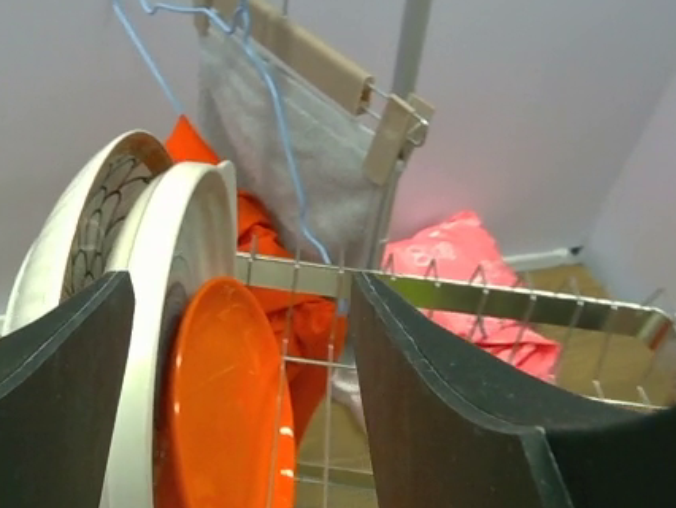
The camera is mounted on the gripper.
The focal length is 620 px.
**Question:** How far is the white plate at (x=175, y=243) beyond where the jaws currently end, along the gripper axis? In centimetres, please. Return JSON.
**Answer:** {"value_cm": 5.0}

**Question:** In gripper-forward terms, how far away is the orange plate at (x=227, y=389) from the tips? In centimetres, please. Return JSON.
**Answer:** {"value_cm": 5.8}

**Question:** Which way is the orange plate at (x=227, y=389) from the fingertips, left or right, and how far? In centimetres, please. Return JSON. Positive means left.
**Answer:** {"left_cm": 1.4}

